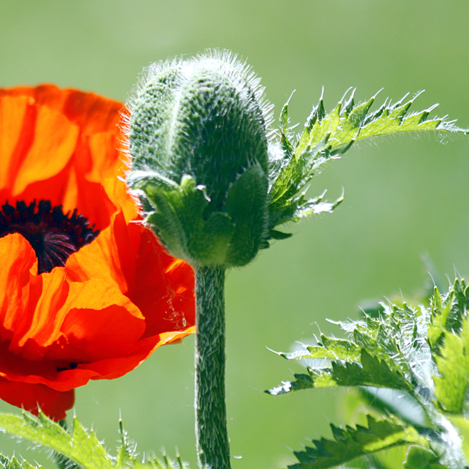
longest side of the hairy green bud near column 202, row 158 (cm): 4.3
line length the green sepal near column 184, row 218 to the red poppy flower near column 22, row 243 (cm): 4.7
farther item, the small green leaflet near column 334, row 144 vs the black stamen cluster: black stamen cluster
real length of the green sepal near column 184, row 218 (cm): 2.6
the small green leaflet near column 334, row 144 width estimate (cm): 2.1
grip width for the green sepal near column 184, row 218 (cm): 1.3
